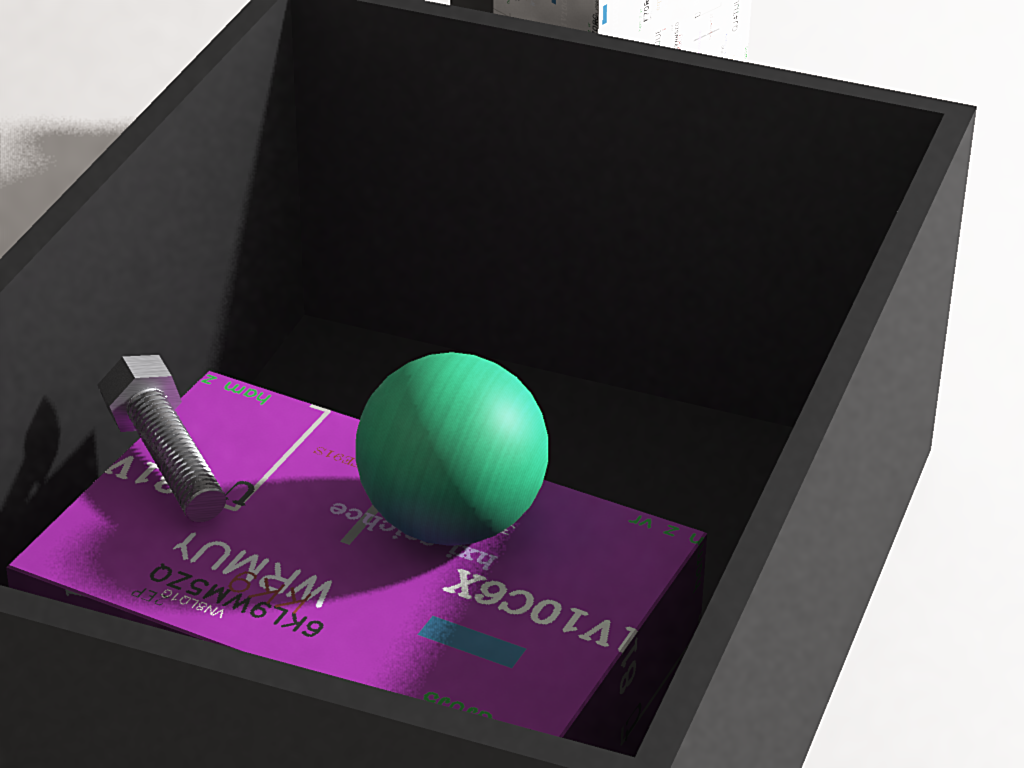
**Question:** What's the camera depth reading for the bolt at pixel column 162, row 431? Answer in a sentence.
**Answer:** The camera is 939 mm from the bolt at pixel column 162, row 431.

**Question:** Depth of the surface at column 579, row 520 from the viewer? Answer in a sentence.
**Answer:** The surface at column 579, row 520 sits about 930 mm away.

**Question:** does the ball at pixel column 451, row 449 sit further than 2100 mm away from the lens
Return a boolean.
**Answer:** False

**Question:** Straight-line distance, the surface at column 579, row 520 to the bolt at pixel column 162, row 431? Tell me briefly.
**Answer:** approx 153 mm

